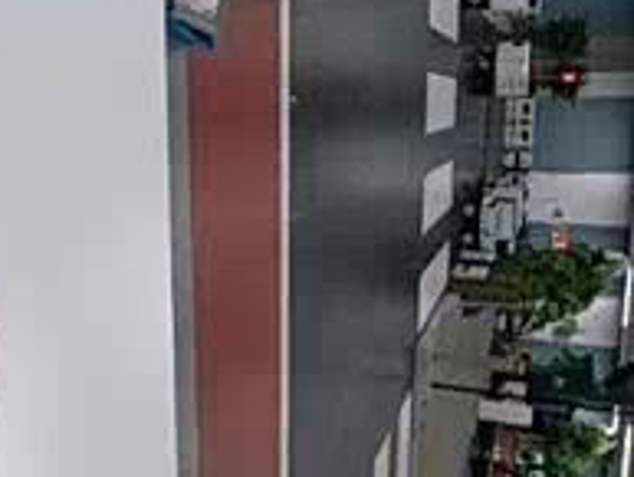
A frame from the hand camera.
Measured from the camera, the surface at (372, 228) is 4.97m away.
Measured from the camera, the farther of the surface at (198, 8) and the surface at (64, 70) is the surface at (198, 8).
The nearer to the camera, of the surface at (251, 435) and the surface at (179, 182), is the surface at (179, 182).
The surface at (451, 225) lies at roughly 8.80m from the camera.
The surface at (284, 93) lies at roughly 3.20m from the camera.
